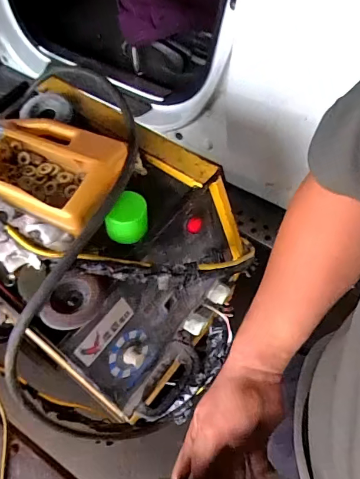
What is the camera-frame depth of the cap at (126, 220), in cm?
59.1
